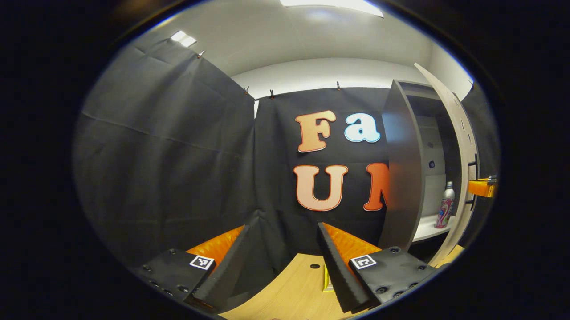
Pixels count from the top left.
By how much does the camera's distance to point (255,101) exceed its distance to point (220,230) (inches)? Number only.
20.6

Point (201,108) — depth (inches)? Number only.
23.0

need distance point (201,108) to point (220,230)
I need it in inches. Number only.
28.9

Need depth of point (230,200) from the camera. I need it in inches. Number only.
29.7

How far from the camera would you say point (188,237) is (inches)? Number only.
17.3

